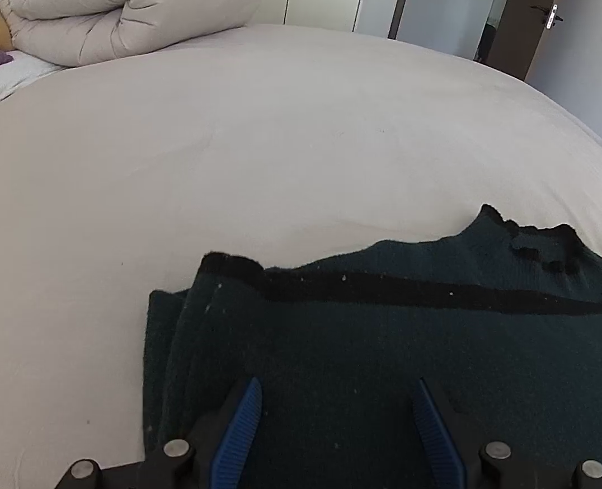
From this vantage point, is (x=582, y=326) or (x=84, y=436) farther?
(x=582, y=326)

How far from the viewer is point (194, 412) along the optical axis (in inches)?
4.21

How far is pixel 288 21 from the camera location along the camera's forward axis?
1.899 metres

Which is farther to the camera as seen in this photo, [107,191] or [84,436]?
[107,191]

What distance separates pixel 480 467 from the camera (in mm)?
62

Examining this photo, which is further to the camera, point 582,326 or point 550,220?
point 550,220

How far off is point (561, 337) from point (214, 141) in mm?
300

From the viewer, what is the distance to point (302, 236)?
201mm

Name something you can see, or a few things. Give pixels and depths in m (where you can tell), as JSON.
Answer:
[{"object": "dark green knit sweater", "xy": [448, 353], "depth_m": 0.138}, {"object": "rolled beige duvet", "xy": [129, 1]}, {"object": "white bed", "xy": [224, 158], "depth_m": 0.264}]

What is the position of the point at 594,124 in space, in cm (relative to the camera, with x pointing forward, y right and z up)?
(123.1, 150.0, 71.3)

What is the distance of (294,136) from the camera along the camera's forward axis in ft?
0.995

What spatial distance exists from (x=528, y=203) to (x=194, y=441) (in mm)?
326

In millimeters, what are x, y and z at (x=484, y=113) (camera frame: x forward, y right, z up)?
(483, 296, 230)

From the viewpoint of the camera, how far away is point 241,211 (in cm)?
21.5

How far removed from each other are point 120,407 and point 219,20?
108.5 centimetres

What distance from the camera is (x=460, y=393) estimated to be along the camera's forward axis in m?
0.124

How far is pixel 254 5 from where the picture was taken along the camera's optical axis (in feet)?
3.353

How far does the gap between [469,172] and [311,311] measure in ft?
0.777
